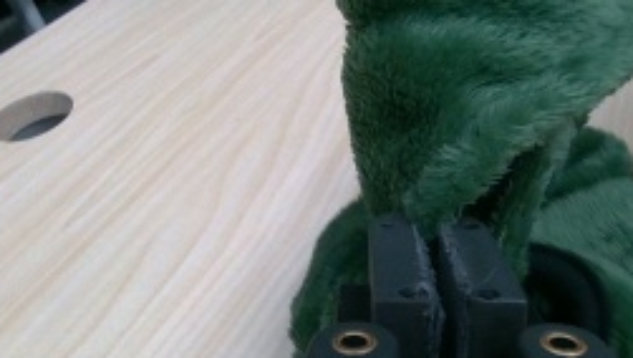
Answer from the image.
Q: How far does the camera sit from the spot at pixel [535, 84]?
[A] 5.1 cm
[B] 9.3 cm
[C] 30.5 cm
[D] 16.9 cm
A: B
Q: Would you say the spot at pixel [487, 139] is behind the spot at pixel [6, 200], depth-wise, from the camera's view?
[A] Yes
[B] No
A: B
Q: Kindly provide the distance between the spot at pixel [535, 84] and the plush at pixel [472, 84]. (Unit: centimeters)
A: 1.1 cm
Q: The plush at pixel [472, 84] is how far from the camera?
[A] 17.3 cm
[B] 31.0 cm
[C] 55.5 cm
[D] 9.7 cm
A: D
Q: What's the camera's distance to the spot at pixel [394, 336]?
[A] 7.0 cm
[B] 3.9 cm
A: A
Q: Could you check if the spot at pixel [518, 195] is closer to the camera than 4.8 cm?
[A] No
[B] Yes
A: A
